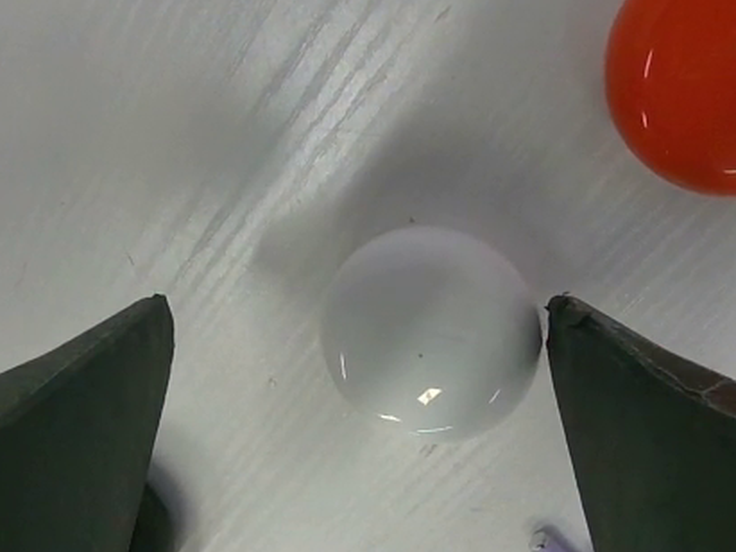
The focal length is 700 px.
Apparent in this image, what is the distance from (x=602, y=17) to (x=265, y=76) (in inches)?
2.91

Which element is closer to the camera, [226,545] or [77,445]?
[77,445]

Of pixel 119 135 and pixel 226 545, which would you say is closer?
pixel 119 135

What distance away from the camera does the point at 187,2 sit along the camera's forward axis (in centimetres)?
15.6

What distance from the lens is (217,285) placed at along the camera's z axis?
17.7cm

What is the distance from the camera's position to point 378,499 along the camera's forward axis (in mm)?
186

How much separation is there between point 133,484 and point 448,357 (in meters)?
0.065

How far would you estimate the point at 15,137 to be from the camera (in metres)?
0.177

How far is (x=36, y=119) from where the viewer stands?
174 mm

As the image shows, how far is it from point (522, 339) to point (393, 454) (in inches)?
2.13

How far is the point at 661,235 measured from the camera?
0.149m

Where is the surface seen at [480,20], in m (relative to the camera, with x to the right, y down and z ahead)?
(0.024, -0.054, 0.144)

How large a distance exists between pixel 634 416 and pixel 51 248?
15.0 centimetres

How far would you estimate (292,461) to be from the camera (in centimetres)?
18.9

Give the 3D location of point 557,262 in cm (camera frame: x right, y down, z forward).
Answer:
(4.2, -0.3, 15.6)

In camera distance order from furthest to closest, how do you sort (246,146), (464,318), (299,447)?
(299,447), (246,146), (464,318)

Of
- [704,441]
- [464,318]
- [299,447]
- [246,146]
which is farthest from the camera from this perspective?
[299,447]

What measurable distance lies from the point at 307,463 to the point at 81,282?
7.7 centimetres

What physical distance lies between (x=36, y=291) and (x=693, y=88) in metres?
0.167

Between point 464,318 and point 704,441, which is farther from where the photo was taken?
point 464,318

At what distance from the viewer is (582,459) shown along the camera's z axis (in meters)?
0.127

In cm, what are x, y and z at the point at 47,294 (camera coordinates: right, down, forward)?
(-8.7, 0.5, 19.0)

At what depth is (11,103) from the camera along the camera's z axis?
174 millimetres
